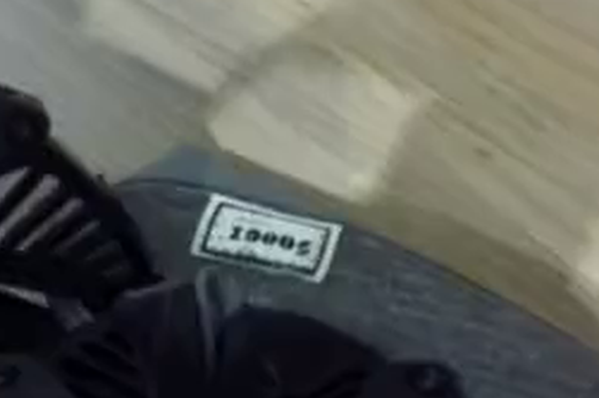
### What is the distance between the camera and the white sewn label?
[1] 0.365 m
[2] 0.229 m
2

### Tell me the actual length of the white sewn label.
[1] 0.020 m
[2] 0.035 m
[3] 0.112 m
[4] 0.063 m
2

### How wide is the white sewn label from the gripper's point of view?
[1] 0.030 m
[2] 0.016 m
2

